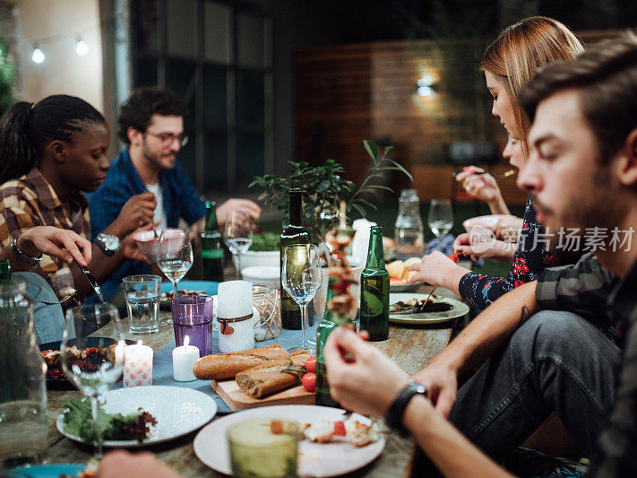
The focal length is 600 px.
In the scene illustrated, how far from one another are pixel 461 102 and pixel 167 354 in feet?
31.6

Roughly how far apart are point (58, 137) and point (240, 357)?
147 centimetres

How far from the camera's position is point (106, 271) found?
7.82ft

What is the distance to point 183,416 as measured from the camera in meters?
1.10

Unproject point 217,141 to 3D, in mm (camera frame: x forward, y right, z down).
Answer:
(9283, -1572, -1516)

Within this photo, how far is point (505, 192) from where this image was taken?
9.76m

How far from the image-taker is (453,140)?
10.5 meters

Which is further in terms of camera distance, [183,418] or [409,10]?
[409,10]

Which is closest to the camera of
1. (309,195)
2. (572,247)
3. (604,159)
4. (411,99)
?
(604,159)

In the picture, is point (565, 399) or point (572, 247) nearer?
point (565, 399)

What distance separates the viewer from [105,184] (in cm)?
314

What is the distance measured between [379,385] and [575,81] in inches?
21.4

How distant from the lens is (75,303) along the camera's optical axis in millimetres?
2082

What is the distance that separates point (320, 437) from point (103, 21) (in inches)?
224

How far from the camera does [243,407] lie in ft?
3.84

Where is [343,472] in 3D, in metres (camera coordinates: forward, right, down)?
(0.91, 0.04, 0.35)

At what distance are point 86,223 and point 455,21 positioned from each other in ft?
31.9

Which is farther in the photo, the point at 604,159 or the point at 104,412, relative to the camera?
the point at 104,412

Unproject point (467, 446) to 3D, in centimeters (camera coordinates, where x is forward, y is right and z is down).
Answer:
(88, 22, 30)

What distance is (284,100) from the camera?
11.1 meters

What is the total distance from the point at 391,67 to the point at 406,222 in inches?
338

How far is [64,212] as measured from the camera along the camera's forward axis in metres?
2.43

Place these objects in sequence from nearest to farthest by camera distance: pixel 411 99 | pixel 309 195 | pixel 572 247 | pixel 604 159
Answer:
pixel 604 159, pixel 572 247, pixel 309 195, pixel 411 99
